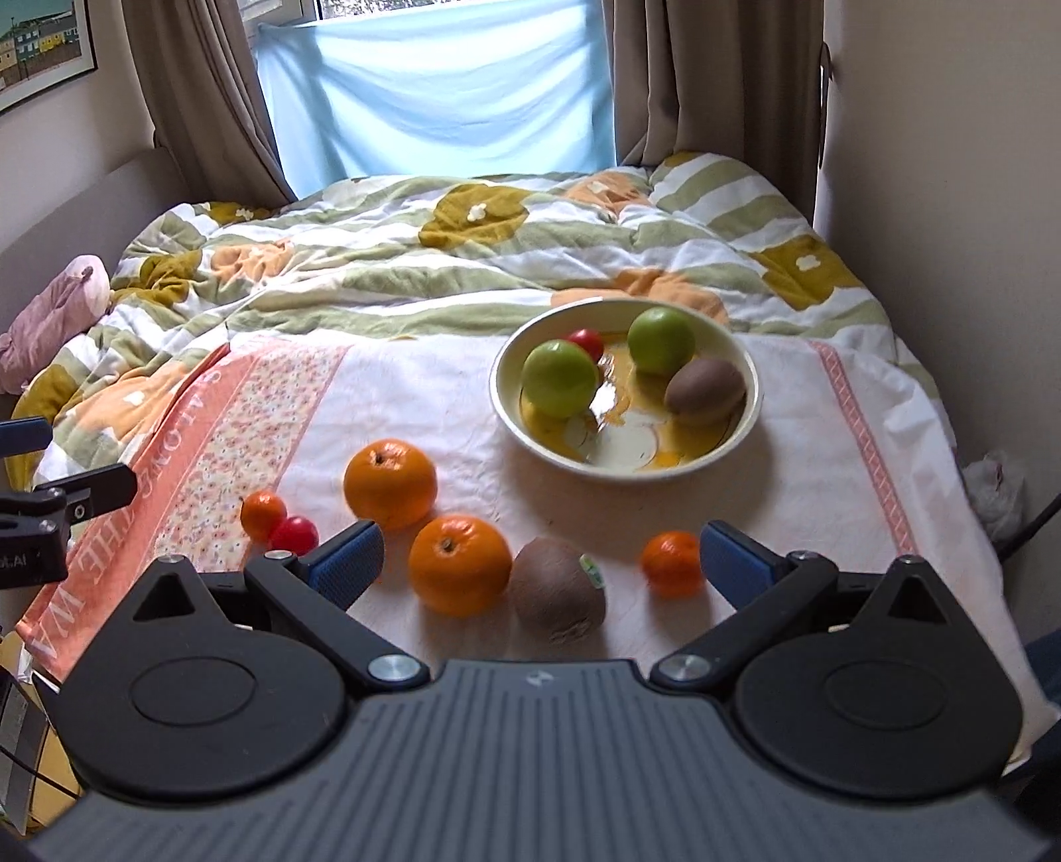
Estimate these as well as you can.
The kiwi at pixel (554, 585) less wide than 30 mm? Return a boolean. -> False
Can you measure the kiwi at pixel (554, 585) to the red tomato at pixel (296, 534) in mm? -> 173 mm
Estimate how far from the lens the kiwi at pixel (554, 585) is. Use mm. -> 226 mm
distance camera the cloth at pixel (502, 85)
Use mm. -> 1281 mm
